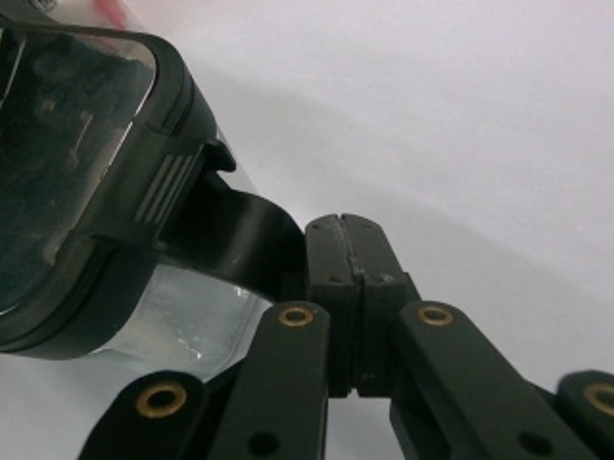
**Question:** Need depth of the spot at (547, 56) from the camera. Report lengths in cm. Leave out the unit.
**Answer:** 17.2

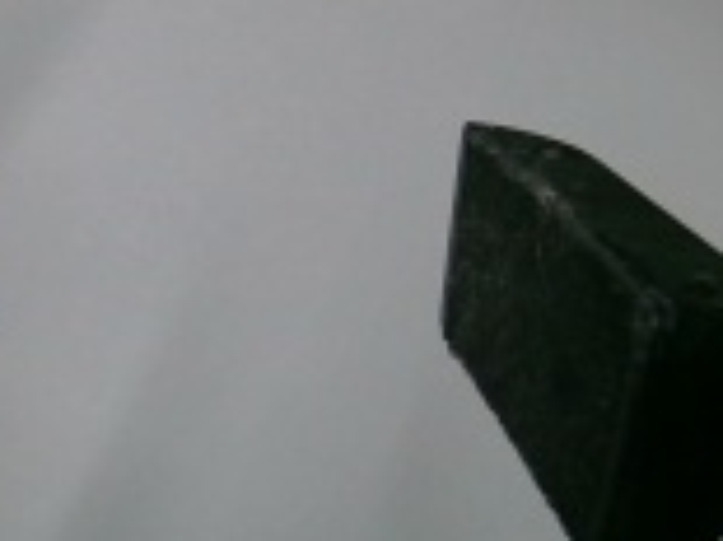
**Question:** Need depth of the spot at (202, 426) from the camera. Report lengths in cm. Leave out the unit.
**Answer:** 19.9

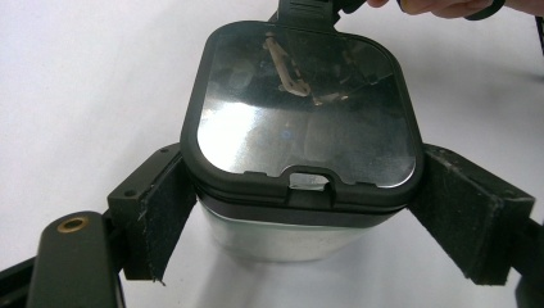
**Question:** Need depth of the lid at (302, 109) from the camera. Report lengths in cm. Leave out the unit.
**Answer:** 8.0

